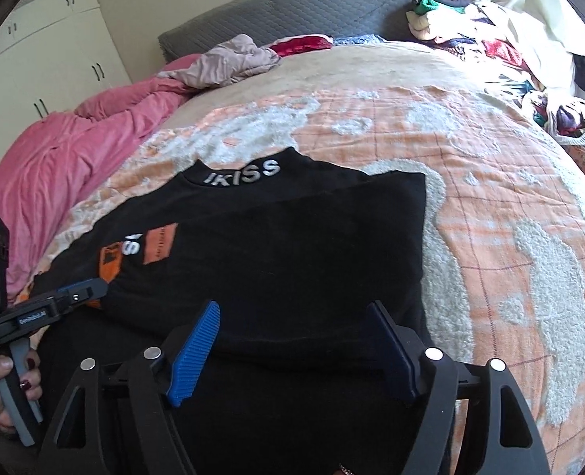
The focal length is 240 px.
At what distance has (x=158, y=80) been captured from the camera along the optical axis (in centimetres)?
79.8

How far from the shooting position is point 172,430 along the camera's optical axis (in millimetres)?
41

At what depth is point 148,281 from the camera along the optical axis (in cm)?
20.1

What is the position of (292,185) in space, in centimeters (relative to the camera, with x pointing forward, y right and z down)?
(24.0, 0.0, -5.2)

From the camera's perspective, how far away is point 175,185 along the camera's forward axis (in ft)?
0.947

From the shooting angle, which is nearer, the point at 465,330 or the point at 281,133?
the point at 465,330

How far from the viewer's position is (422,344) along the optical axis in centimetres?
7.4

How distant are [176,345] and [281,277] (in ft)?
0.344

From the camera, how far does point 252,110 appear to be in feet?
1.549

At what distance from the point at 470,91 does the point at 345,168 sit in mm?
469

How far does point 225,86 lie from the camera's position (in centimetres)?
90.9

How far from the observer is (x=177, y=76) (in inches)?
33.38

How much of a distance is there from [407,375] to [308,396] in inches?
2.90

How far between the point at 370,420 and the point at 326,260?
11.1 centimetres

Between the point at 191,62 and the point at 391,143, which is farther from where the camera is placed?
the point at 191,62

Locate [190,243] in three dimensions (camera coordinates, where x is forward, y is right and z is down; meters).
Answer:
(0.216, -0.096, 0.006)

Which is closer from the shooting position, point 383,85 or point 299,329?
point 299,329
